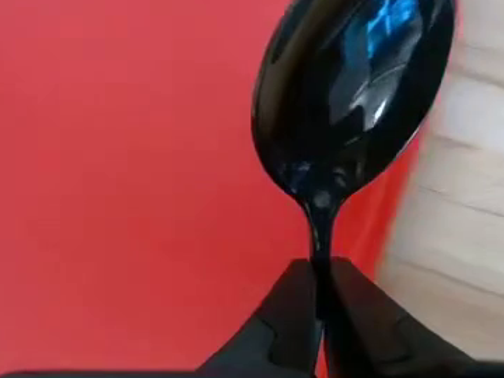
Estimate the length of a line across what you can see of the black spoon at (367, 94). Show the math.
Actual span ≈ 3.8 cm
Edge pixels: (272, 35), (419, 127)
Apparent span = √((419 - 272)² + (127 - 35)²) = 173 px
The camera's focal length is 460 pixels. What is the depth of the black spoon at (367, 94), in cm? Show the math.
Depth = focal length · actual span / apparent span = 460 · 3.8 / 173 = 10.1 cm
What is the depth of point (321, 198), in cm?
10.2
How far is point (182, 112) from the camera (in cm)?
19.2
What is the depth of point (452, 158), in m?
0.17
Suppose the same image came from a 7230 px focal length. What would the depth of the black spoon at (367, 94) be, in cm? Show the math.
Depth = focal length · actual span / apparent span = 7230 · 3.8 / 173 = 158.8 cm
